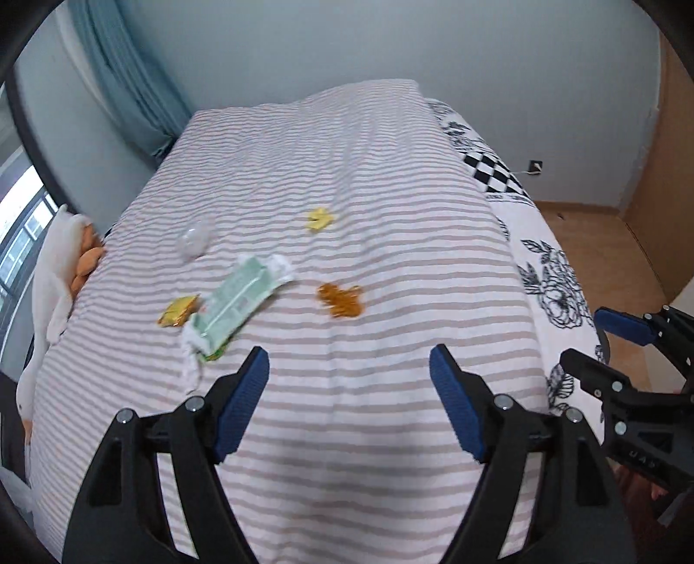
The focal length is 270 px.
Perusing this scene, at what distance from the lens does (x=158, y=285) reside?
0.432m

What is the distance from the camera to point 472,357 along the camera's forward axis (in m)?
0.241

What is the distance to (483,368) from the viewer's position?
9.09 inches

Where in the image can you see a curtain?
[129, 78]

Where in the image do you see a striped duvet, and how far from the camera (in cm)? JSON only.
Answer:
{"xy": [347, 182], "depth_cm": 50.6}

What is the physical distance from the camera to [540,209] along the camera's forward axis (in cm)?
126.3

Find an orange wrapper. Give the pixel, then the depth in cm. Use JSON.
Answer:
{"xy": [340, 299], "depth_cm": 34.4}

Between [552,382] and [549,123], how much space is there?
1299mm

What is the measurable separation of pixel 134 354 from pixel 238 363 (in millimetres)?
239

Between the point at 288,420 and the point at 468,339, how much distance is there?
215 mm

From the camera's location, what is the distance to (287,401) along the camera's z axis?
27.7cm

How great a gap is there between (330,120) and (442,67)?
547mm

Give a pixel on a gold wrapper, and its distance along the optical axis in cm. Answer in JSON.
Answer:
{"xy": [178, 312], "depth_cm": 34.9}

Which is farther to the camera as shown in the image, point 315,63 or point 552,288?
point 315,63

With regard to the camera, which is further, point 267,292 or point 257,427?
point 267,292

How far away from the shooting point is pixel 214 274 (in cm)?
42.2

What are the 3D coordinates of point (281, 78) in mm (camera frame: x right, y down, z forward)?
(-282, -832, 830)

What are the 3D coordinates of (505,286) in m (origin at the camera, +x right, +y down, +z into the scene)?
(0.189, 0.007, 0.284)

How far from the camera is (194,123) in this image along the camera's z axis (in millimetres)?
858

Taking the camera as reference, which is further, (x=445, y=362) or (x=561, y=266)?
(x=561, y=266)

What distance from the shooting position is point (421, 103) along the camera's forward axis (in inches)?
27.30
